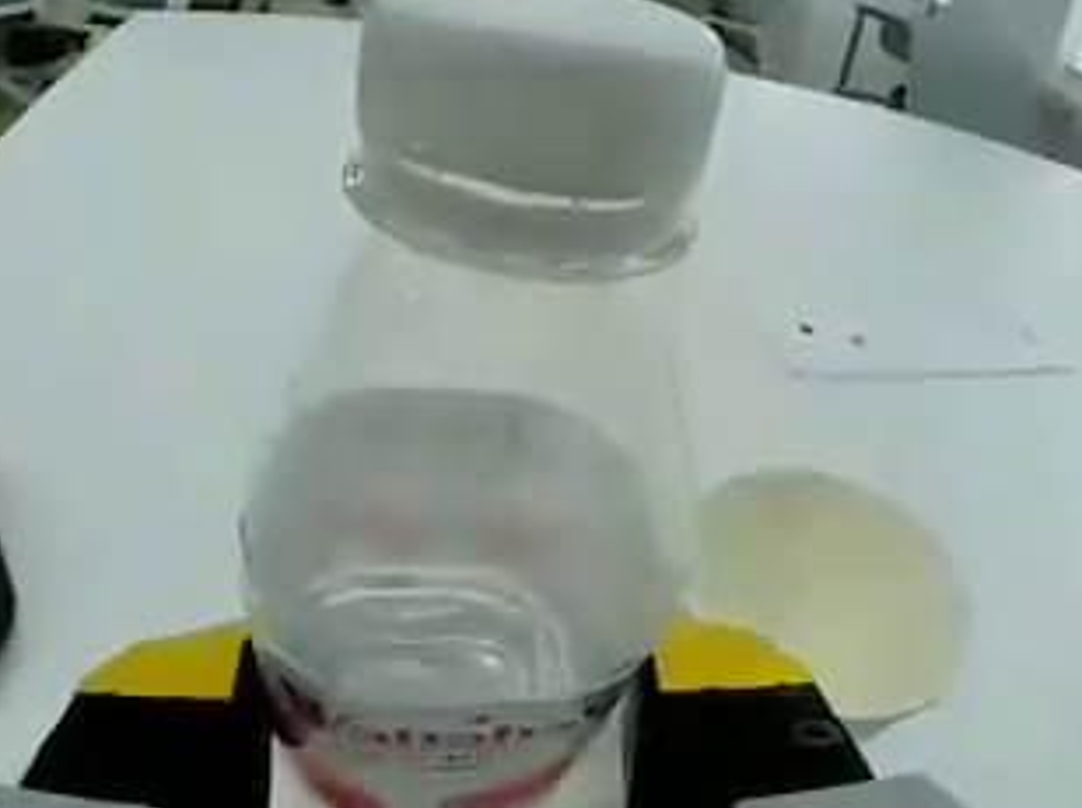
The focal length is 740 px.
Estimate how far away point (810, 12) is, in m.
3.21
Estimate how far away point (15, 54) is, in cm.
252.2
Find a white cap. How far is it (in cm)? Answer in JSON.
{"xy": [533, 110], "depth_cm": 5.2}
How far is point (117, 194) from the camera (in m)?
0.39
